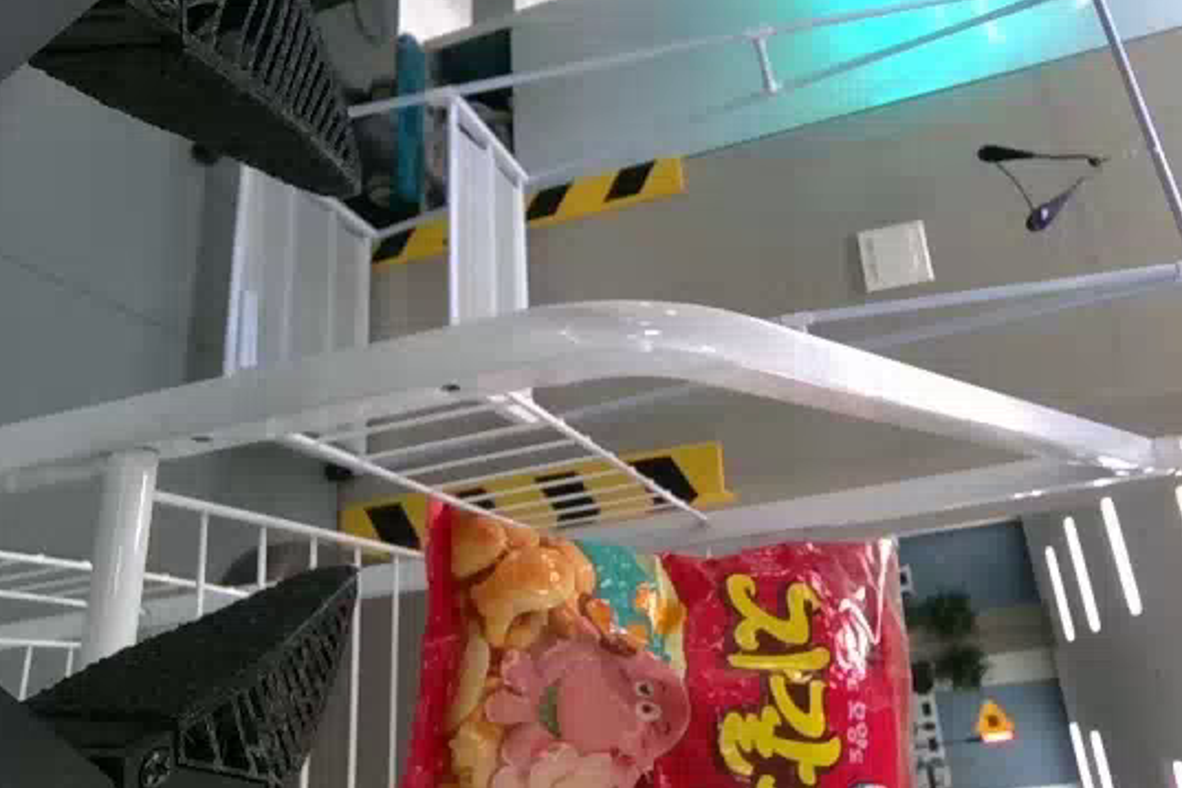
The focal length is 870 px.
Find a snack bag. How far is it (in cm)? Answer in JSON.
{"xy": [648, 729], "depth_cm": 33.8}
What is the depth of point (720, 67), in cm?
185.8
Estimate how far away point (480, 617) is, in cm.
33.8
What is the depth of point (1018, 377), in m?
1.427
